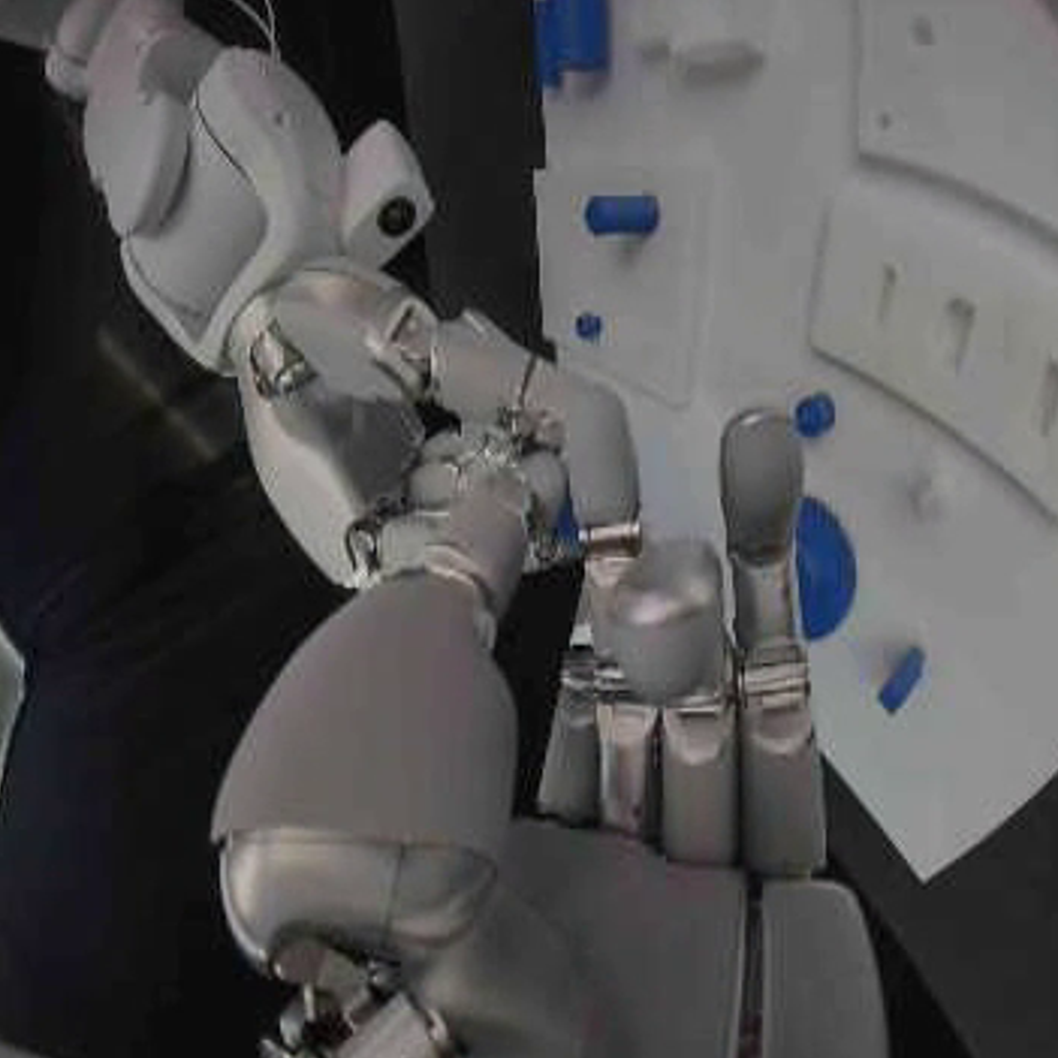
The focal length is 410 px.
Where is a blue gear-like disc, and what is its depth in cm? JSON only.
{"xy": [824, 577], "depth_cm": 14.9}
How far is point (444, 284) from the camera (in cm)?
40.1
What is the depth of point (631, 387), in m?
0.219
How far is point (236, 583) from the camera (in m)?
0.987
